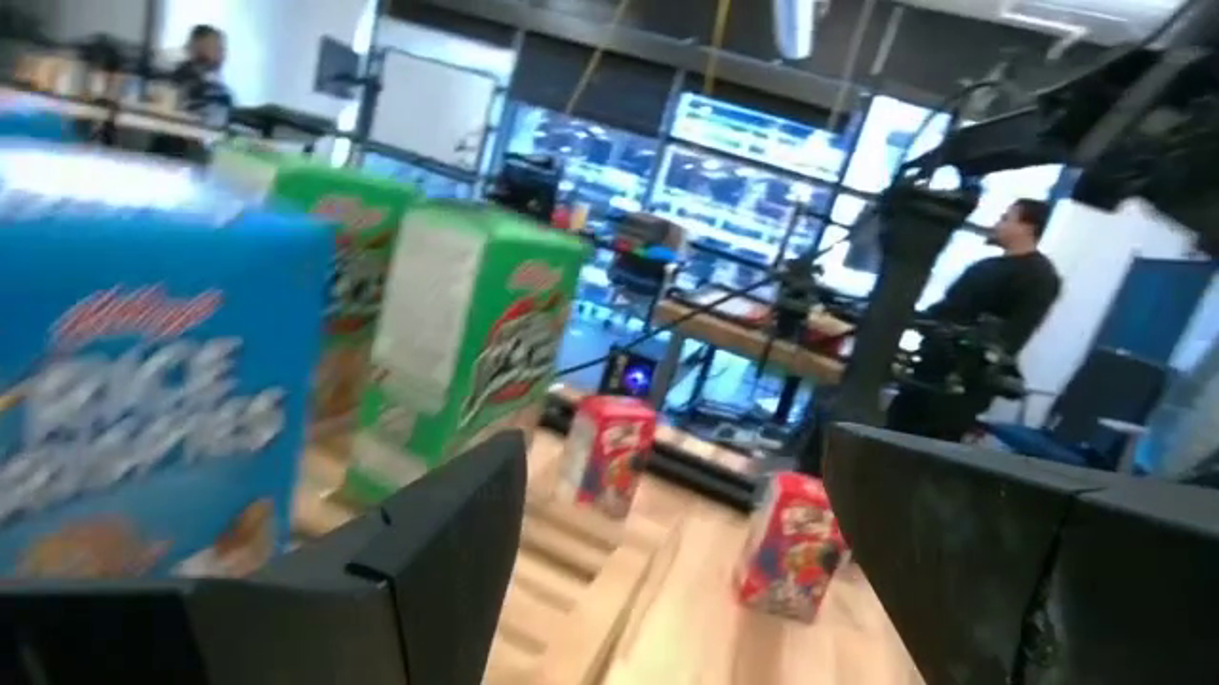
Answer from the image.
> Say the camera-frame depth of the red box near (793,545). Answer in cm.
56 cm.
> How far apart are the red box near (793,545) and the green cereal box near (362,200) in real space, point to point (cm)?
47 cm.
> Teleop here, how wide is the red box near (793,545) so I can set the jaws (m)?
0.08 m.
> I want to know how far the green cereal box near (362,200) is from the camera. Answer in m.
0.26 m.
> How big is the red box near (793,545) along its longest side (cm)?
13 cm.
